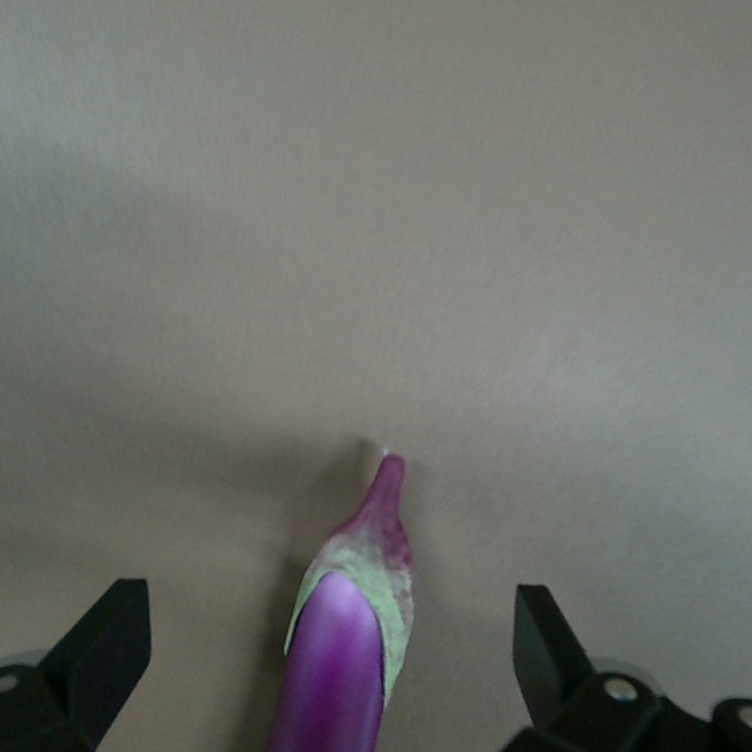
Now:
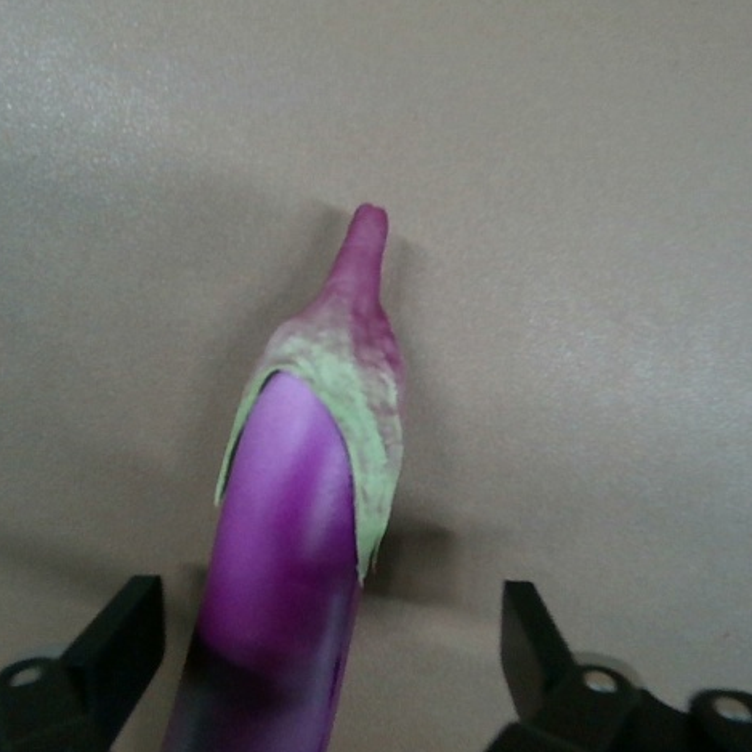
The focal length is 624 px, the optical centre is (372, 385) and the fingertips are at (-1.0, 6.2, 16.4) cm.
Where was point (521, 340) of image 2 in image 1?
[505, 522]
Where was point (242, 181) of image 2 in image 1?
[293, 426]
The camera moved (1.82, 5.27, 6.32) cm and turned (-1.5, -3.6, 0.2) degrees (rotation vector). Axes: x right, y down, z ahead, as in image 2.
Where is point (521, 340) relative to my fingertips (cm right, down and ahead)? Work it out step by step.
In image 1: (505, 522)
Lens distortion: small
With the camera's turn undone = (505, 522) rotated by (1.5, 3.6, -0.2) degrees = (546, 506)
Disparity in y = 506 - 340 = 166 px
Pixels from centre = 506 - 385 = 121 px
Depth = (focal length × move down - pixels from centre × move ahead) / disparity = (624 × 5.27 - 121 × 6.32) / 166 = (3288.48 - 764.72) / 166 = 2523.76 / 166 = 15.2 cm
Right of the camera = (x - centre x) × depth / focal length = (521 - 372) × 15.2 / 624 = 3.6 cm
Down from the camera = (y - centre y) × depth / focal length = (340 - 385) × 15.2 / 624 = -1.1 cm
Offset = (right, down, depth) - fingertips = (3.6, -1.1, 15.2) - (-1.0, 6.2, 16.4) = (4.6, -7.3, -1.2) cm
Between the fingers? no
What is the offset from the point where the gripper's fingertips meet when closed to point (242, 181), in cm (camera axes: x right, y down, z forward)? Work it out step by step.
In image 1: (293, 426)
Lens distortion: small
With the camera's turn undone = (293, 426) rotated by (1.5, 3.6, -0.2) degrees = (333, 410)
Disparity in y = 410 - 181 = 229 px
Pixels from centre = 410 - 385 = 25 px
Depth = (focal length × move down - pixels from centre × move ahead) / disparity = (624 × 5.27 - 25 × 6.32) / 229 = (3288.48 - 158) / 229 = 3130.48 / 229 = 13.7 cm
Right of the camera = (x - centre x) × depth / focal length = (242 - 372) × 13.7 / 624 = -2.9 cm
Down from the camera = (y - centre y) × depth / focal length = (181 - 385) × 13.7 / 624 = -4.5 cm
Offset = (right, down, depth) - fingertips = (-2.9, -4.5, 13.7) - (-1.0, 6.2, 16.4) = (-1.9, -10.7, -2.7) cm
Between the fingers? no
